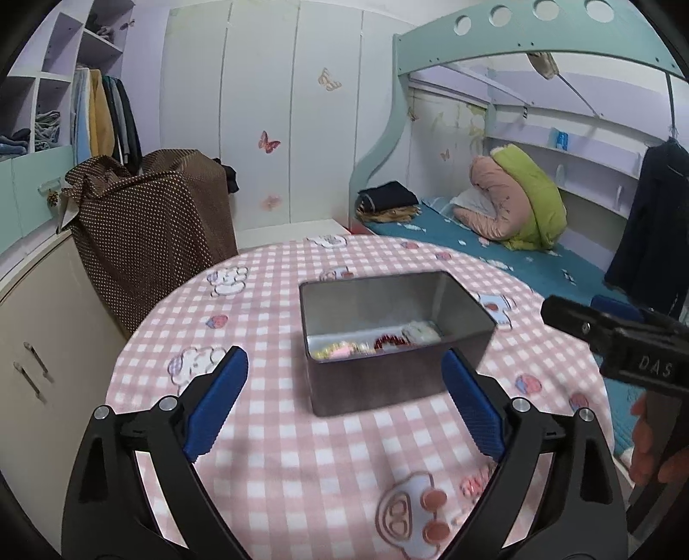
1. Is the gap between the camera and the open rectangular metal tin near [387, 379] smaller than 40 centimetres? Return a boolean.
true
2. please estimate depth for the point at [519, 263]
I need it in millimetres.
Estimated at 1084 millimetres.
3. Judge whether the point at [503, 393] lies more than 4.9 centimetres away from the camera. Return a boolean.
true
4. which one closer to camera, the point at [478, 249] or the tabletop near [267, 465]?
The tabletop near [267, 465] is in front.
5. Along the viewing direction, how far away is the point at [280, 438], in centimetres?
The point at [280, 438] sits about 16.4 centimetres away.
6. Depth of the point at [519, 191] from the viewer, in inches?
Roughly 45.3 inches.
